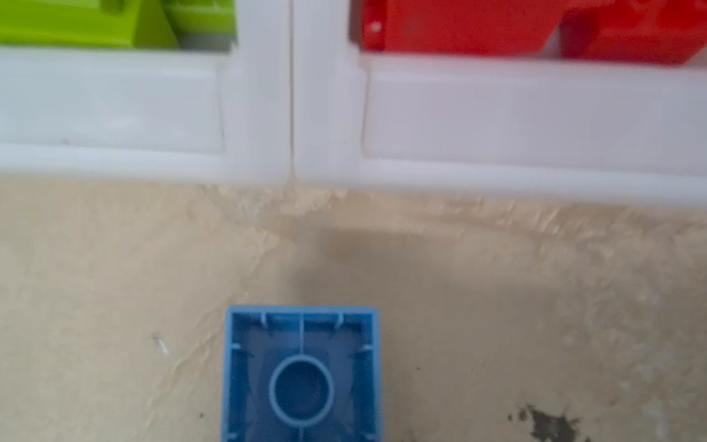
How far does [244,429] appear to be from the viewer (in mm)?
84

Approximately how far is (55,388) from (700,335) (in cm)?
18.3

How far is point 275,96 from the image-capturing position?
0.090m

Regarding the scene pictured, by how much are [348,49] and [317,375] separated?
2.35 inches

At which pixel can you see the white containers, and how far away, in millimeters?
[34,101], 94 millimeters

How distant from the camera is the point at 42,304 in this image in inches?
4.77

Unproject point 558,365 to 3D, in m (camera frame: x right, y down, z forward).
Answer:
(0.056, 0.038, 0.127)

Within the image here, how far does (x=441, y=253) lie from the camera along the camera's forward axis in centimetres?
13.3

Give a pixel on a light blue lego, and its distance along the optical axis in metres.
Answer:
(302, 412), 0.086 metres

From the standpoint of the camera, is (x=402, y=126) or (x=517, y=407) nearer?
(x=402, y=126)

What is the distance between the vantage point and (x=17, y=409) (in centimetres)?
11.3

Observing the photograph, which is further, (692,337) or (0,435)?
(692,337)

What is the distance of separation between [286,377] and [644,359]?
102 millimetres

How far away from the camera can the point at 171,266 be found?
12.7 cm

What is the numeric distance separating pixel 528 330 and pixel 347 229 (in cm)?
5.8

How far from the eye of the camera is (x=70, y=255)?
0.125 meters

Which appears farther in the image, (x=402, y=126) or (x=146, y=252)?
(x=146, y=252)

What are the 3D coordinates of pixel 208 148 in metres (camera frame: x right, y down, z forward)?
(-0.033, -0.015, 0.098)

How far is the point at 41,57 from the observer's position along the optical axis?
89 millimetres
